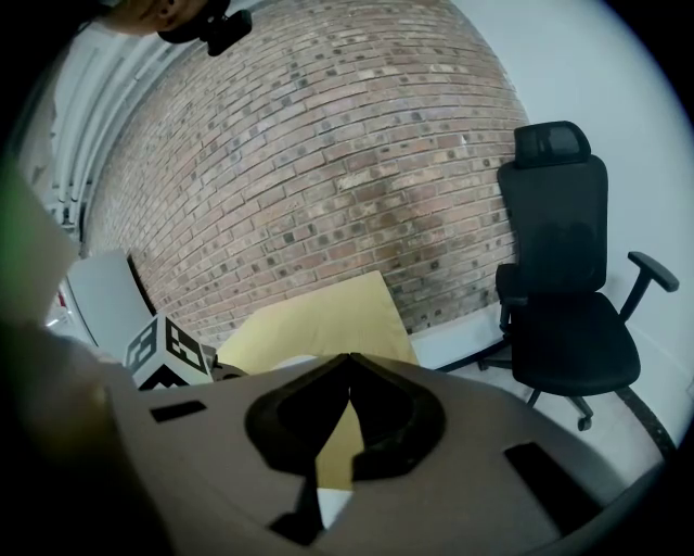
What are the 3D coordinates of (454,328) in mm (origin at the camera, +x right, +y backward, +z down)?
(547, -732, 290)

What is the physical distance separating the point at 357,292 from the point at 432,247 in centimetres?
37.0

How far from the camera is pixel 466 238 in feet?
1.98

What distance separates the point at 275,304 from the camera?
702 mm

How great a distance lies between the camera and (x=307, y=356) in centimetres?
29.1

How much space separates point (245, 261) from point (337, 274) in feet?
1.39

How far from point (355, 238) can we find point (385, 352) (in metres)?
0.46

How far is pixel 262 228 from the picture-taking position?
2.022 ft

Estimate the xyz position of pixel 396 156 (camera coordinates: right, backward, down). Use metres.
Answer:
(0.175, -0.517, -0.425)

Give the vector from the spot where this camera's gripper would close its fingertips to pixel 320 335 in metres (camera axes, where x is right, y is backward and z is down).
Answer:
(-0.061, -0.263, 0.096)

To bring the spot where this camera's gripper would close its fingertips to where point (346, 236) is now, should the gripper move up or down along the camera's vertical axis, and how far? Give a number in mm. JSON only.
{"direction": "up", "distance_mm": 193}

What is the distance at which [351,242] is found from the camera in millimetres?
628

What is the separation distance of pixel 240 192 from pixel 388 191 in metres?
0.60

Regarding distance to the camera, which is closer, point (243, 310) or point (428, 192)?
point (428, 192)

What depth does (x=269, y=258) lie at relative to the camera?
25.92 inches

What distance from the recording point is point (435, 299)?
699 millimetres

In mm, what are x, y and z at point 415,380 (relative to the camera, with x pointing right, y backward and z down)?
(32, -66, 52)

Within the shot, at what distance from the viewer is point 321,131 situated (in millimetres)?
491

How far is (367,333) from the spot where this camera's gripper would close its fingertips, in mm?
225

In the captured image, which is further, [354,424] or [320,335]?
[320,335]

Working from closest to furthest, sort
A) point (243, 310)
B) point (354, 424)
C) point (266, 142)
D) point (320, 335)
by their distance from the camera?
1. point (354, 424)
2. point (320, 335)
3. point (266, 142)
4. point (243, 310)

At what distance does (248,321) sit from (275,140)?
0.74 metres

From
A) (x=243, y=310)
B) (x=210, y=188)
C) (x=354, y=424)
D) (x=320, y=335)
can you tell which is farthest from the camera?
(x=243, y=310)

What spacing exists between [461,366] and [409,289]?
61.7 centimetres

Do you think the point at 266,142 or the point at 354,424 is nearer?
the point at 354,424

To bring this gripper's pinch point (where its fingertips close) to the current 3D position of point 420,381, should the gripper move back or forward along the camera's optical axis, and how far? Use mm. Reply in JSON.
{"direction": "back", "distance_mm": 41}

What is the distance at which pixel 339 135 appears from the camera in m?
0.49
